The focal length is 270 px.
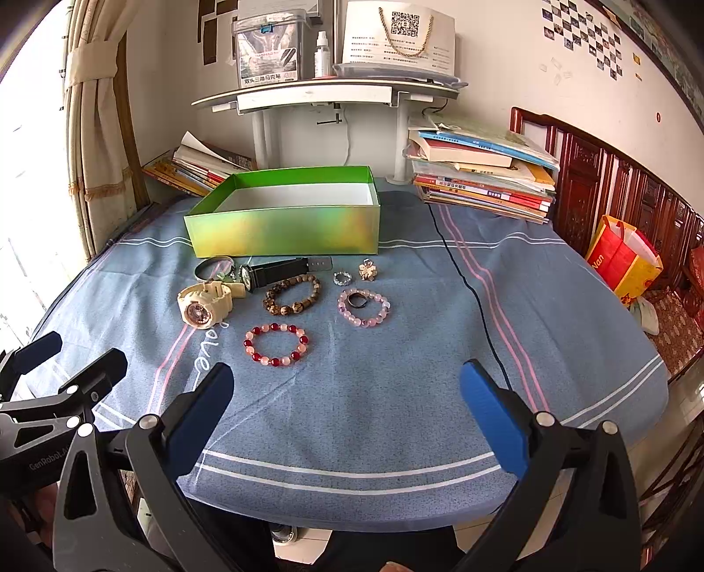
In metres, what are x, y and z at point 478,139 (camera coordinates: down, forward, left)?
(-0.259, 0.388, -0.230)

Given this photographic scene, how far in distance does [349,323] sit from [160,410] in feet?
0.679

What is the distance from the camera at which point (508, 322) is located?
26.7cm

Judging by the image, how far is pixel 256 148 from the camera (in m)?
0.578

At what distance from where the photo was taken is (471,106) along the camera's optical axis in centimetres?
54.2

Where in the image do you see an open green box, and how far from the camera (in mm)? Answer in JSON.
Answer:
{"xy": [286, 229], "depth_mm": 342}

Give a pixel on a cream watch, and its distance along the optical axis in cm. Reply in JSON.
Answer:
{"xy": [205, 304], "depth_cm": 24.6}

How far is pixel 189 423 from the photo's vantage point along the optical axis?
6.4cm

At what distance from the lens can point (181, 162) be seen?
50.2cm

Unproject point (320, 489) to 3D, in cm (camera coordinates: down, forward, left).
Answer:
(14.1, 14.9, 1.9)

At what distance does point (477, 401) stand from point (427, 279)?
0.827ft

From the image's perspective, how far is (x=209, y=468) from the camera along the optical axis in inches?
5.95

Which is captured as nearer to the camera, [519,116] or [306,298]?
[306,298]

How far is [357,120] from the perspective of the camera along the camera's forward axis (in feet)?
1.946

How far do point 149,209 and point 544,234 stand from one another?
0.892 m

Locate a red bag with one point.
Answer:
(621, 260)

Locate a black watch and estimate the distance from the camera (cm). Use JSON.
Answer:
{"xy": [275, 272], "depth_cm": 30.5}

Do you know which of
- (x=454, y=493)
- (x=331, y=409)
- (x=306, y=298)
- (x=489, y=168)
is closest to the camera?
(x=454, y=493)

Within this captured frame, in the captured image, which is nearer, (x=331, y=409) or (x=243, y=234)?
(x=331, y=409)

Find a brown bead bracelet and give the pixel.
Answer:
(291,294)

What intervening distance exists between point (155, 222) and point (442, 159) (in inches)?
24.05

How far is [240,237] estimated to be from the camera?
34.7 centimetres

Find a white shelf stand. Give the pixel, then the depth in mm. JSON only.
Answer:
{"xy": [326, 95], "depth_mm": 334}
